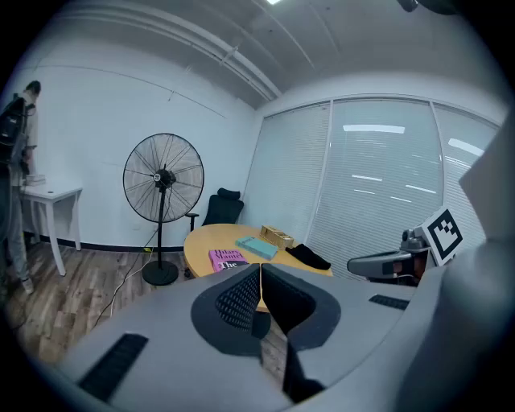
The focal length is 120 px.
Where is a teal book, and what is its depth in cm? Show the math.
Position in the image: (257, 246)
Endpoints: (238, 238), (275, 255)
Span in pixels = √((275 - 238)² + (255 - 238)²) = 41 px
Physical span ≈ 25.4 cm
Depth = focal length · physical span / span in pixels = 120 · 25.4 / 41 = 74.3 cm
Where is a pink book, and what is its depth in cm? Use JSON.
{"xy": [229, 259], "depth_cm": 51.5}
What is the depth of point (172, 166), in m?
0.911
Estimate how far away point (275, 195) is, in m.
1.431
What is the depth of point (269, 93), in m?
1.516
